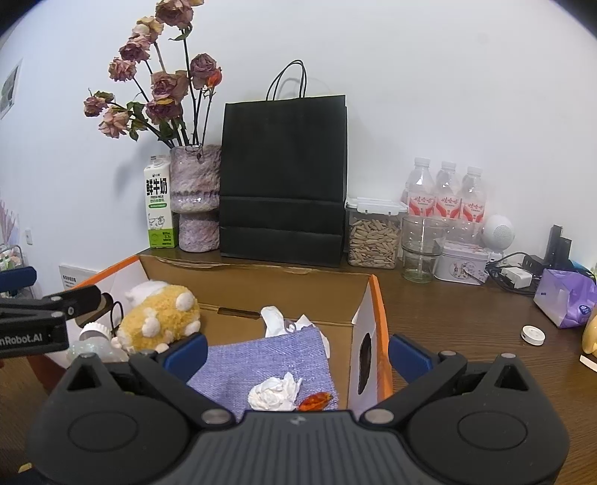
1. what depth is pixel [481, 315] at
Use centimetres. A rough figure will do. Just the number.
35
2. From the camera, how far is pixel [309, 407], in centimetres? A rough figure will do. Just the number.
19
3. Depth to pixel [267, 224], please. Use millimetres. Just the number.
542
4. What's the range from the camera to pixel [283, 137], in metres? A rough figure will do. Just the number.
0.48
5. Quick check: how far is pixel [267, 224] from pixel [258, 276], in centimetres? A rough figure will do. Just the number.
23
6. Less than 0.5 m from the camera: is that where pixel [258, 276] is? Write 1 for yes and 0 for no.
1
